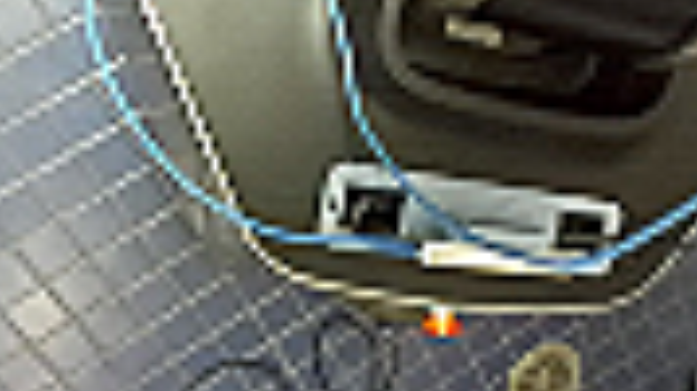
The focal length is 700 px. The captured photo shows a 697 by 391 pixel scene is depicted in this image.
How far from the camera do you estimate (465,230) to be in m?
0.42

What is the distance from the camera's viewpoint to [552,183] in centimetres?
46.4

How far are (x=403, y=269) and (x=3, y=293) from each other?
1.531ft

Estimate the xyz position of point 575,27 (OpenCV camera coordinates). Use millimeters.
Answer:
(124, -92, 384)

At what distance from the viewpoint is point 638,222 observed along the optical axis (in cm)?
49.5

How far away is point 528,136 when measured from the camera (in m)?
0.45

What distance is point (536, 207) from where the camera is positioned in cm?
46.3

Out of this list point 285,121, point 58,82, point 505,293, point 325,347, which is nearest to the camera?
point 285,121

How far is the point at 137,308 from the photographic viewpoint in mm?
754

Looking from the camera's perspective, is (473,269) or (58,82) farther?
(58,82)

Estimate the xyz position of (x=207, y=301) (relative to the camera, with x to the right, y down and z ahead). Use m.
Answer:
(-0.156, 0.118, 0.776)

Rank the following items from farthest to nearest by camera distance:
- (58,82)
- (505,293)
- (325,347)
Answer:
(325,347) > (58,82) > (505,293)

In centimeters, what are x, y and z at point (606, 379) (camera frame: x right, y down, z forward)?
(37.2, 26.6, 100.0)

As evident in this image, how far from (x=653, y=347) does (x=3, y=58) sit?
91.0 centimetres

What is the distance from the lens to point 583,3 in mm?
368

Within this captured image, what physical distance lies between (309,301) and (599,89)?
1.442 ft

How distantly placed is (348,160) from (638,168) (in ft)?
0.69

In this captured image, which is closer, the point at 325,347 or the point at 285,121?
the point at 285,121

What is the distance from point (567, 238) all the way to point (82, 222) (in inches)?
18.86

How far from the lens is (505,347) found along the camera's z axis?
927mm

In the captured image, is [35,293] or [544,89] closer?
[544,89]

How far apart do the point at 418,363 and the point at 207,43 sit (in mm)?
618

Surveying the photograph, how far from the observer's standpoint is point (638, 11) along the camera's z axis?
0.37 metres
